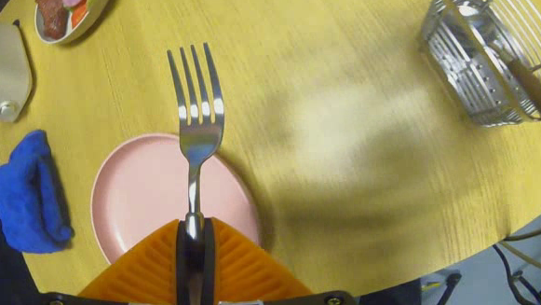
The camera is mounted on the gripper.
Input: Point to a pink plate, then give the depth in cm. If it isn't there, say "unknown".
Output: (139, 190), 28.8 cm
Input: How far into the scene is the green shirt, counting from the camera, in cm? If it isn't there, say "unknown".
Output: unknown
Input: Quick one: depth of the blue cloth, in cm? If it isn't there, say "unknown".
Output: approx. 29.3 cm
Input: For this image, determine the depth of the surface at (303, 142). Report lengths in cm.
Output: approx. 24.6 cm
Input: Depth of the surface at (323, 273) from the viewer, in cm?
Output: approx. 24.0 cm
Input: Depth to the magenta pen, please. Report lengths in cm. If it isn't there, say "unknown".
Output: unknown
